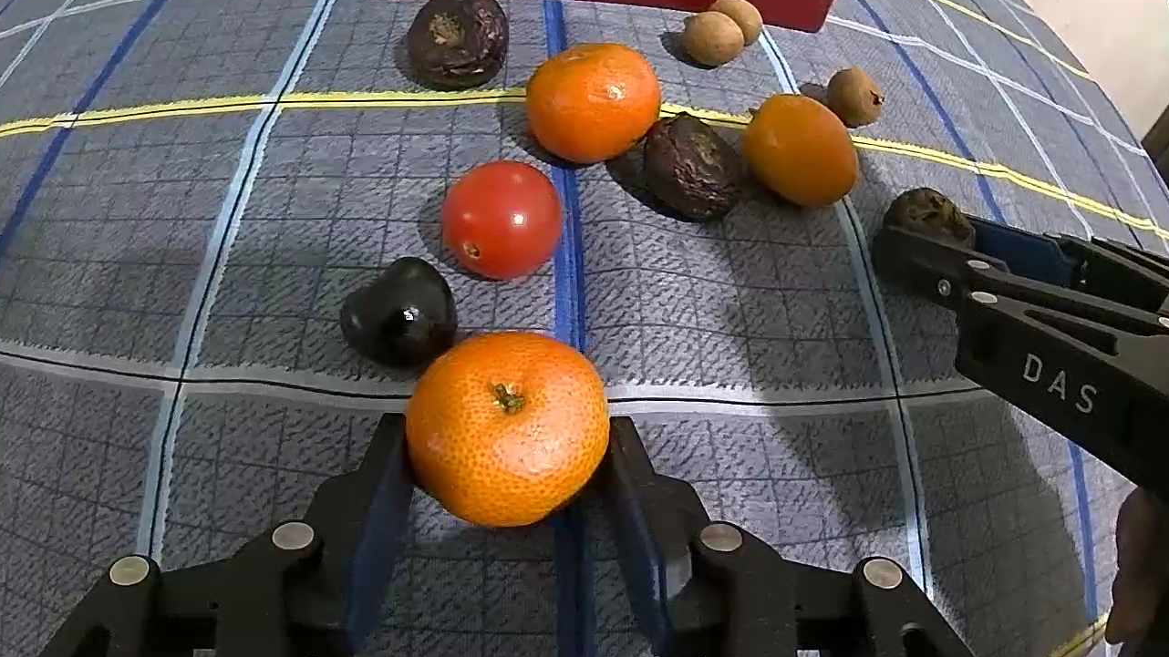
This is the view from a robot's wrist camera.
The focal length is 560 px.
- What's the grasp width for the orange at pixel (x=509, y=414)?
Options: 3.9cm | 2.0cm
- 3.9cm
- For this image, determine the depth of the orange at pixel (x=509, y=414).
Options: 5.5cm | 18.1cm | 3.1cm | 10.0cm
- 10.0cm
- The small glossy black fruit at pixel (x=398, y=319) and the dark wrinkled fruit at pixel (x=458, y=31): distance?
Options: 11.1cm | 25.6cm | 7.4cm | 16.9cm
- 11.1cm
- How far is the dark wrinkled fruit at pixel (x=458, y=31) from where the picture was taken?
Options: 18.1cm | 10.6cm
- 18.1cm
